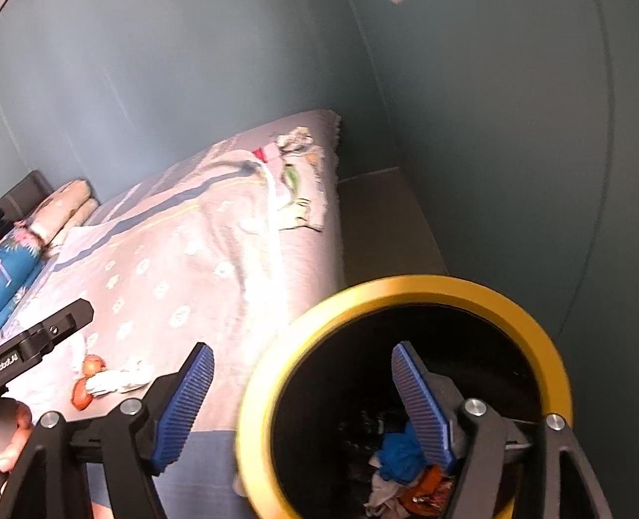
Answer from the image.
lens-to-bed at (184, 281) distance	562 mm.
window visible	No.
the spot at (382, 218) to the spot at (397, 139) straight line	474 mm.
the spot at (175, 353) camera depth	421 mm.
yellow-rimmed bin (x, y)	(401, 286)
